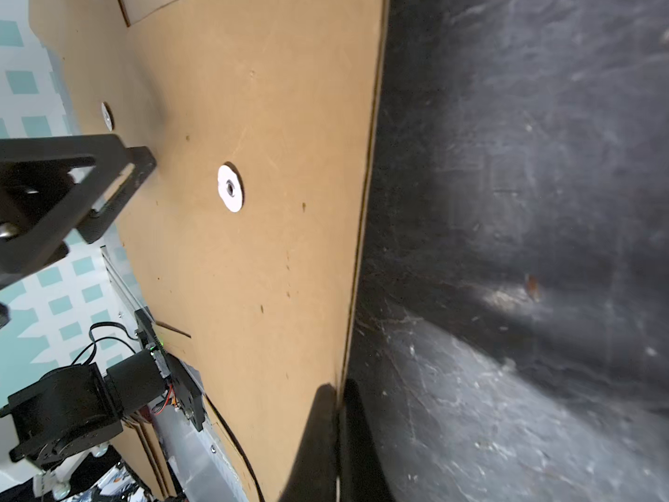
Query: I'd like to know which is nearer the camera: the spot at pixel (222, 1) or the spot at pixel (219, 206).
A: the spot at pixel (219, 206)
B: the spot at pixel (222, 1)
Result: B
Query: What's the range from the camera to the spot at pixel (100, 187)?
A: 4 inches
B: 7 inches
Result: B
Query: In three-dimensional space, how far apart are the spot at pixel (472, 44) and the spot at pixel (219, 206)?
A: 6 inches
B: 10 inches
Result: A
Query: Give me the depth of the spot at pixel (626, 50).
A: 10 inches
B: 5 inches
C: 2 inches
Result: C
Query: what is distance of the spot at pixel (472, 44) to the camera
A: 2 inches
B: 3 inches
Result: B
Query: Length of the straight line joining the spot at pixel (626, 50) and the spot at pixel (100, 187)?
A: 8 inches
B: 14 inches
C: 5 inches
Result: A
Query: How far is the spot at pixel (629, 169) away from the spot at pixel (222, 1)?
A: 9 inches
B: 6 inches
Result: B
